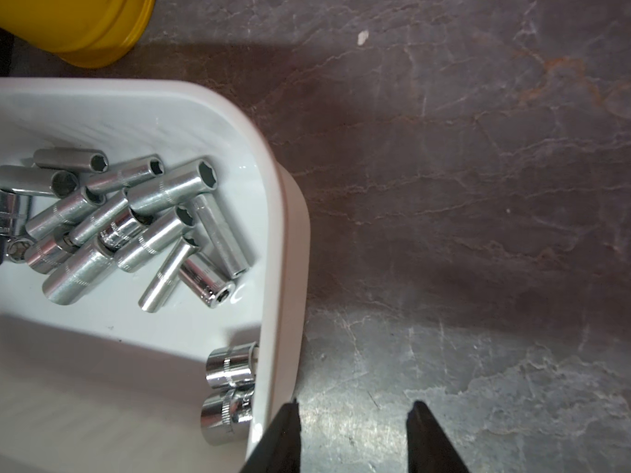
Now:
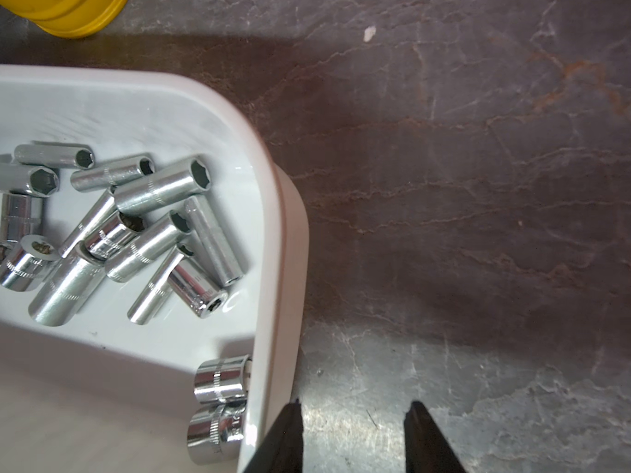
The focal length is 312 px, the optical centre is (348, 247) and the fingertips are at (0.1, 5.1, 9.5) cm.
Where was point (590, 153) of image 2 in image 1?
[572, 143]
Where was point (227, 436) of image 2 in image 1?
[238, 418]
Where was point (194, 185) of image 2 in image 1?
[202, 184]
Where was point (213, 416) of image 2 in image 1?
[225, 400]
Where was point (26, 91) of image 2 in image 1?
[42, 101]
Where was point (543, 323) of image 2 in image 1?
[531, 304]
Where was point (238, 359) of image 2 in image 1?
[246, 346]
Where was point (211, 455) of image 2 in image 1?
[223, 435]
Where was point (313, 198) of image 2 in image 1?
[313, 193]
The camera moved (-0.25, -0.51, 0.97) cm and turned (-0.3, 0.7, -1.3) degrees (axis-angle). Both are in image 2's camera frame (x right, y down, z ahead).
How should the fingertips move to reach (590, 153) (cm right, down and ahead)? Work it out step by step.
Same point in image 1: (572, 143)
Lens distortion: small
Without the rotation = (572, 143) rotated by (0.3, -0.7, 1.3) degrees = (569, 147)
Shift in x = 569 - 590 = -21 px
Pixels from centre = 569 - 348 = 221 px
Depth = (focal length * move right - pixels from centre * move ahead) / shift = (312 * (-0.25) - 221 * 0.97) / (-21) = (-78 - 214.37) / (-21) = -292.37 / (-21) = 13.9 cm
Right of the camera ≈ 10.8 cm
Down from the camera ≈ -3.9 cm
From the fingertips = (right, down, depth) - fingertips = (10.8, -3.9, 13.9) - (0.1, 5.1, 9.5) = (10.7, -9.0, 4.4) cm
Would the fingertips close on that exact spot? no
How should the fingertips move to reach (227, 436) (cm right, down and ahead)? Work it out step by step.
Same point in image 1: (238, 418)
Lens distortion: small
Without the rotation = (238, 418) rotated by (0.3, -0.7, 1.3) degrees = (230, 414)
Shift in y = 414 - 436 = -22 px
Pixels from centre = 414 - 247 = 167 px
Depth = (focal length * move down - pixels from centre * move ahead) / shift = (312 * (-0.51) - 167 * 0.97) / (-22) = (-159.12 - 161.99) / (-22) = -321.11 / (-22) = 14.6 cm
Right of the camera ≈ -5.7 cm
Down from the camera ≈ 8.3 cm
From the fingertips = (right, down, depth) - fingertips = (-5.7, 8.3, 14.6) - (0.1, 5.1, 9.5) = (-5.8, 3.2, 5.1) cm
Would the fingertips close on that exact spot? no
